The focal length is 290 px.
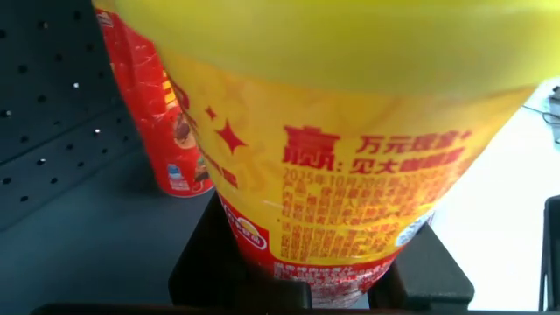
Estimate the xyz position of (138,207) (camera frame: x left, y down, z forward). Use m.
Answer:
(0.132, 0.044, 0.268)

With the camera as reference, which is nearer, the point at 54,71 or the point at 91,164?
the point at 54,71

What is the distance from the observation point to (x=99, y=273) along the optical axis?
0.226m

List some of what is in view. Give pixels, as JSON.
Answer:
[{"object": "can", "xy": [351, 175]}]

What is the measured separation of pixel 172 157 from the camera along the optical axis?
9.26 inches

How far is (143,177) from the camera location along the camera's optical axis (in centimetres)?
29.6

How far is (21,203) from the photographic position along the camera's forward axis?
0.801 ft

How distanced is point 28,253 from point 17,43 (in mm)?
164

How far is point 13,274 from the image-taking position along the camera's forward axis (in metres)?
0.222

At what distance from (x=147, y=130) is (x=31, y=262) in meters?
0.146

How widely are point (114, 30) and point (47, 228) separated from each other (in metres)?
0.192

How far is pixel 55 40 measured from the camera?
0.214 metres

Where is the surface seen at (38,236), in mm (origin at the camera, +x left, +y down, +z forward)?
(206, 65, 243)

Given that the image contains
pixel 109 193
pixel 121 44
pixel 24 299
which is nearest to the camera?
pixel 121 44

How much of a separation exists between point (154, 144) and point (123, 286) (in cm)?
11.2

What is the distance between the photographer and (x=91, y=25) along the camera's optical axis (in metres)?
0.230

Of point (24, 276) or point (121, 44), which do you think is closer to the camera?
point (121, 44)

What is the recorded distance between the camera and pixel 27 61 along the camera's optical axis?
0.206 metres
